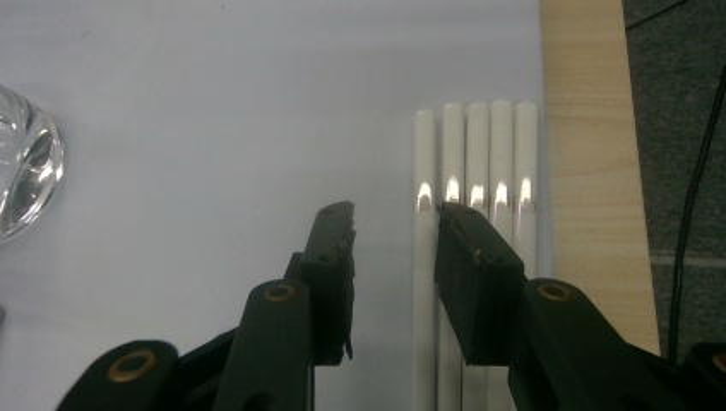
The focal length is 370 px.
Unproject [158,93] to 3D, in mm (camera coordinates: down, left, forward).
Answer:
(-48, 87, 157)

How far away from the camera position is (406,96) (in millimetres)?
140

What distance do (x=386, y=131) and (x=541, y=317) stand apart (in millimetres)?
91

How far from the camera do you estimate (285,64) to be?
151 millimetres

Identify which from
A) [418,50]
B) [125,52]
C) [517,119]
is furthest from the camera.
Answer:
[125,52]

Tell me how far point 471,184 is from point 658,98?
913 millimetres

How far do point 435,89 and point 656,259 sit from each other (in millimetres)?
805

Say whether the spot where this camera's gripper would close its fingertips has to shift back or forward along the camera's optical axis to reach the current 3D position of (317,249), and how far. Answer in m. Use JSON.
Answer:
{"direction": "back", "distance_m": 0.034}

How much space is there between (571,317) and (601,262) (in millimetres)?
90

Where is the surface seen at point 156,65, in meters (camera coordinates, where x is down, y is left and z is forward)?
(-0.061, 0.090, 0.161)

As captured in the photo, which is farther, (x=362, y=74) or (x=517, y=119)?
(x=362, y=74)

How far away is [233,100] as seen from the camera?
0.151 m

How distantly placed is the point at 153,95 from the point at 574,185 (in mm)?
175

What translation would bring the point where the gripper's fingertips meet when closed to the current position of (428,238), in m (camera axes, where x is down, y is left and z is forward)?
(0.004, -0.013, 0.011)

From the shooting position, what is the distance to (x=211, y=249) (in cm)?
13.7

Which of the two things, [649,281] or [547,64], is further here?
[547,64]

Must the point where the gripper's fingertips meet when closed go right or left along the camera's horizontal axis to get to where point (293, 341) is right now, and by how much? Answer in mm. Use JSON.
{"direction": "left", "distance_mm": 20}

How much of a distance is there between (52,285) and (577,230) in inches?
7.97

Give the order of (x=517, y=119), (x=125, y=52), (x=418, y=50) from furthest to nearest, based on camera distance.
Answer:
(x=125, y=52) → (x=418, y=50) → (x=517, y=119)

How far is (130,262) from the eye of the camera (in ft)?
0.463

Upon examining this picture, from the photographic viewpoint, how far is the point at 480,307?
7.2 cm

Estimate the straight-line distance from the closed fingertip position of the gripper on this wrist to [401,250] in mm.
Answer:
16

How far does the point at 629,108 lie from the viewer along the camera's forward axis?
14.5 cm

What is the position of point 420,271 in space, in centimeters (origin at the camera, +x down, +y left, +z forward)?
(2.1, -1.9, 12.2)

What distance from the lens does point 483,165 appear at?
0.121 meters

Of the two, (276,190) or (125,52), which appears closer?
(276,190)

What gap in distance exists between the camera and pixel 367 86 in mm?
143
